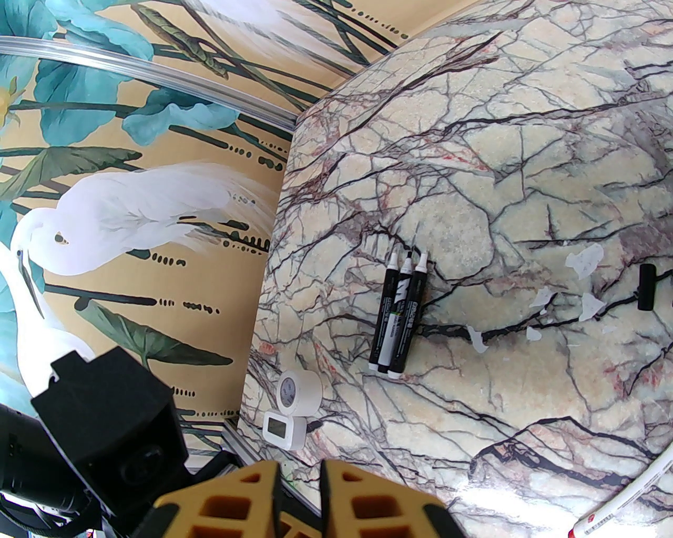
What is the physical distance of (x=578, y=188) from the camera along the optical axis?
0.697 ft

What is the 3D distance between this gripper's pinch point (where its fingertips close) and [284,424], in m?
0.420

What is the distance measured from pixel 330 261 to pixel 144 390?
43.2 centimetres

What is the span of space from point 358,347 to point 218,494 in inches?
14.37

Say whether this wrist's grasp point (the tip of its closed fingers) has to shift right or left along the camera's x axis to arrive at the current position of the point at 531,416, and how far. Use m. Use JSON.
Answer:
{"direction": "right", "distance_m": 0.175}

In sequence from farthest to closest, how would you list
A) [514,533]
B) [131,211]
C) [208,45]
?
[131,211] > [208,45] > [514,533]

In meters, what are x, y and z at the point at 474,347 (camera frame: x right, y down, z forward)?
(0.151, 0.066, 0.281)

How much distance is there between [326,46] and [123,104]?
450 millimetres

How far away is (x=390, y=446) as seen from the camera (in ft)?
1.083

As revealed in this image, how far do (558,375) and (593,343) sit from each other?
3.9 cm

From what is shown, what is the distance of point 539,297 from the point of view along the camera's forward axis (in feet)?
0.768

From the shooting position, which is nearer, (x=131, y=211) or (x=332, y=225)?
(x=332, y=225)

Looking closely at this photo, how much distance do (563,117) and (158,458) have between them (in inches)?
14.56

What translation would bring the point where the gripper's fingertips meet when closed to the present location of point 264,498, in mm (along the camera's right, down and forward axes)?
(-11, 1, -25)

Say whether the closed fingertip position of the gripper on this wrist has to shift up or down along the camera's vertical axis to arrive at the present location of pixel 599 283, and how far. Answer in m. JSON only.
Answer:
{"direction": "up", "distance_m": 0.040}

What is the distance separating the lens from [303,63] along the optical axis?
0.602m

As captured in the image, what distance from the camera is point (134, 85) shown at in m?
0.643

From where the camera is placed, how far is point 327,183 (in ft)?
1.877

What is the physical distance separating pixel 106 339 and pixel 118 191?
0.301m

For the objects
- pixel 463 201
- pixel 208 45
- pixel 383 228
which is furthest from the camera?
pixel 208 45

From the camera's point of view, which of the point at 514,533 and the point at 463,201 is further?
the point at 463,201

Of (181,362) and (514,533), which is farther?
(181,362)

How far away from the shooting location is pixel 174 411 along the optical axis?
9.9cm

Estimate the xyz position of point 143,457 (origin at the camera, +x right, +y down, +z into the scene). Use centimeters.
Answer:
(-4.9, 5.7, 8.9)

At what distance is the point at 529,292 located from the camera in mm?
244

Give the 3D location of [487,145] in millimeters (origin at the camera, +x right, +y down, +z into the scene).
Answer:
(187, -129, 306)

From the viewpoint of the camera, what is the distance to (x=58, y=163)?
569mm
